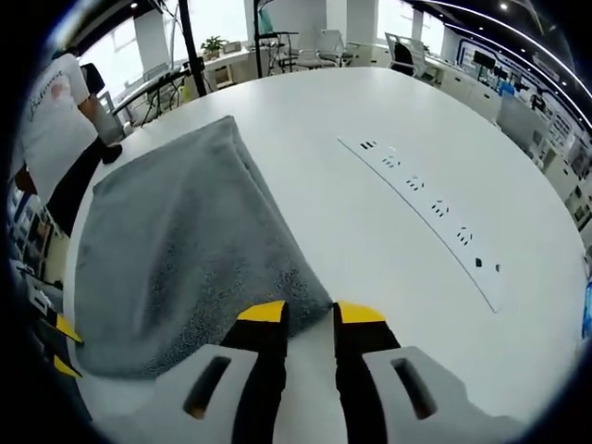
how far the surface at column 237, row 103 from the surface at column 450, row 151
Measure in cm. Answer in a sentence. As the crow flies, the surface at column 237, row 103 to the surface at column 450, row 151 is 44.8 cm.
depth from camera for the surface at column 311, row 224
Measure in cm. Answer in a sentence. The surface at column 311, row 224 lies at roughly 17.6 cm from the camera.
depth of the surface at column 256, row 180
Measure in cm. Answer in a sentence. The range from the camera to the surface at column 256, row 180 is 21.1 cm.
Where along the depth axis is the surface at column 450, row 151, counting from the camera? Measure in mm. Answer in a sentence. The distance from the camera to the surface at column 450, row 151 is 248 mm.
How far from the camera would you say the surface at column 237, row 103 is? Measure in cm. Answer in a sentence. The estimated depth of the surface at column 237, row 103 from the camera is 37.6 cm.
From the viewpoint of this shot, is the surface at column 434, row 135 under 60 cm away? Yes
